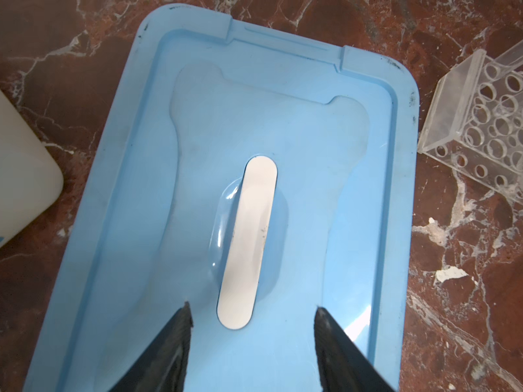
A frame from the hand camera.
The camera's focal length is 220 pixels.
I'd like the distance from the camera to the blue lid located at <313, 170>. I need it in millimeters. 177 millimeters
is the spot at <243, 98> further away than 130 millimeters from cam yep
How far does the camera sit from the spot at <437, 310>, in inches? 7.2 inches
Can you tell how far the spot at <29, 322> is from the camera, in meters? 0.150 meters
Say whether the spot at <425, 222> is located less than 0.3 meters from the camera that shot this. yep
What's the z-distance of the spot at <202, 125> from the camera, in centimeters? 17.6 centimeters
